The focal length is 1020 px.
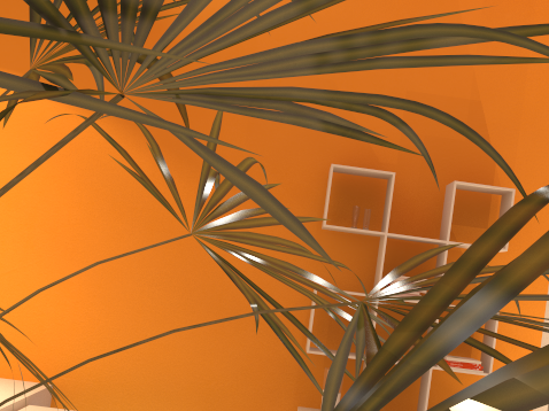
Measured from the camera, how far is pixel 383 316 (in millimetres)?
1447

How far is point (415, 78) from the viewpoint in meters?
6.86

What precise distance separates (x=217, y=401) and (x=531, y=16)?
3337 millimetres

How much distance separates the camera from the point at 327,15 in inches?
272

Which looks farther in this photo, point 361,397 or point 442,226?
point 442,226

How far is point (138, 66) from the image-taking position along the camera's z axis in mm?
6897

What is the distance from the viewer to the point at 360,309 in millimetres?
1727

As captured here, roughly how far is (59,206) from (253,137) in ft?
4.45

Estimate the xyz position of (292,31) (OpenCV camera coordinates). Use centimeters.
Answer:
(12, -116, 689)

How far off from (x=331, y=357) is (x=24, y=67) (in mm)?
5120

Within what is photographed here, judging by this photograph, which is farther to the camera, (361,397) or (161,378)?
(161,378)

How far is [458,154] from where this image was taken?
268 inches

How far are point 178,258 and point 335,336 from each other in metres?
1.17

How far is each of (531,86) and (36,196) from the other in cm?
338

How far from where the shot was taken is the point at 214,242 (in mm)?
2309

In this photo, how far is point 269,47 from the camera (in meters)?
6.89

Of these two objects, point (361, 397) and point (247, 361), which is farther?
point (247, 361)

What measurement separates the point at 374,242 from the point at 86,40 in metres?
5.85

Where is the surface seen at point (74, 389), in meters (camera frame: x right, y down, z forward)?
(-1.32, 1.22, 6.76)

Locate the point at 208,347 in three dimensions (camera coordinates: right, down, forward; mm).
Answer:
(-437, 943, 6765)

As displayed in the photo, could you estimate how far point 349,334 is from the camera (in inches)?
66.5
